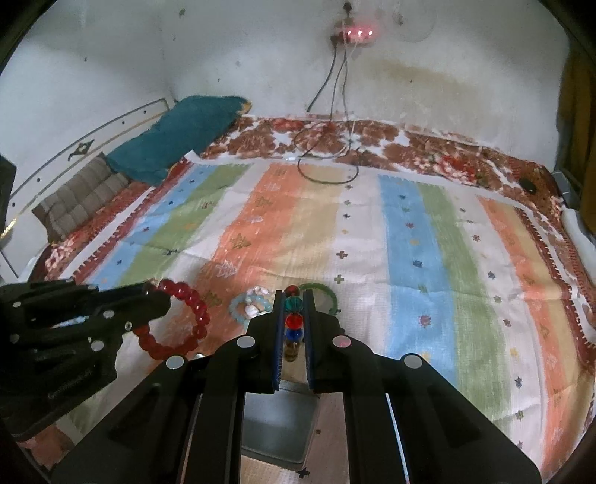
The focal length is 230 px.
(1) Is point x=219, y=252 nearer the camera than point x=155, y=92, or is it the reverse? Tell me briefly.
Solution: The nearer one is point x=219, y=252.
(2) Between point x=394, y=272 and point x=152, y=181, which is further from where the shot was taken? Tell me briefly.
Solution: Probably point x=152, y=181.
(3) How far does point x=152, y=181 sit from point x=322, y=110? Use mm. Tell me briefly.
Solution: Just about 729 mm.
